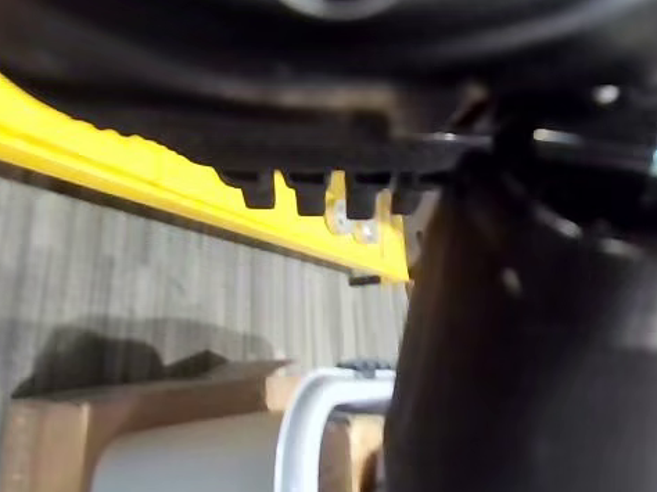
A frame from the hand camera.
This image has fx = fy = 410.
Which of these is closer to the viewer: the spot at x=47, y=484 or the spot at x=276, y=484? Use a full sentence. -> Looking at the spot at x=47, y=484 and the spot at x=276, y=484, the camera sits closer to the spot at x=276, y=484.
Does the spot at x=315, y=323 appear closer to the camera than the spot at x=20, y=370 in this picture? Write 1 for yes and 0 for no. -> 0
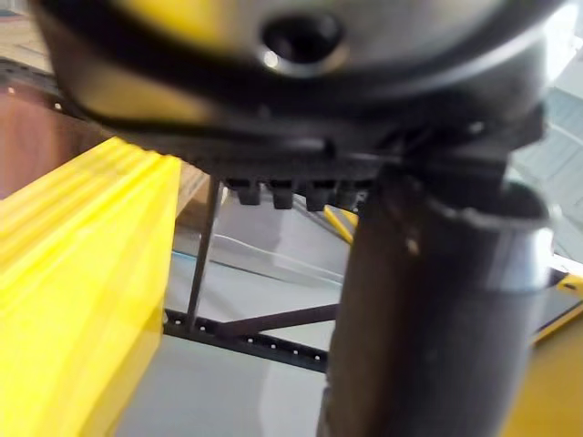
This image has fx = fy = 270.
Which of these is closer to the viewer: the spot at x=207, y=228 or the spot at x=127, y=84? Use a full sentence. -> Looking at the spot at x=207, y=228 and the spot at x=127, y=84, the camera sits closer to the spot at x=127, y=84.
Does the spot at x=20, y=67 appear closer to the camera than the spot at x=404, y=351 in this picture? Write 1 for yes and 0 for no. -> 0
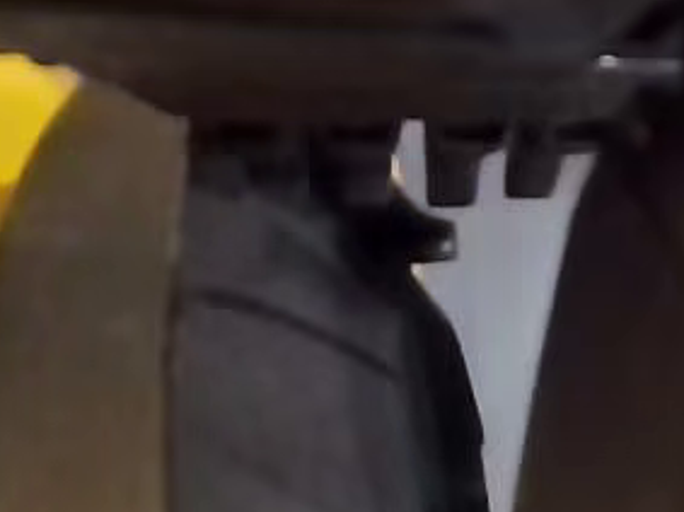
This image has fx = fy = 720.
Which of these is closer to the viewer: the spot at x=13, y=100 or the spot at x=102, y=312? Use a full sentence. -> Looking at the spot at x=13, y=100 and the spot at x=102, y=312, the camera sits closer to the spot at x=102, y=312.
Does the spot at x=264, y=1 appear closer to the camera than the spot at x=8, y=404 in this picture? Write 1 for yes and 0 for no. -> 1
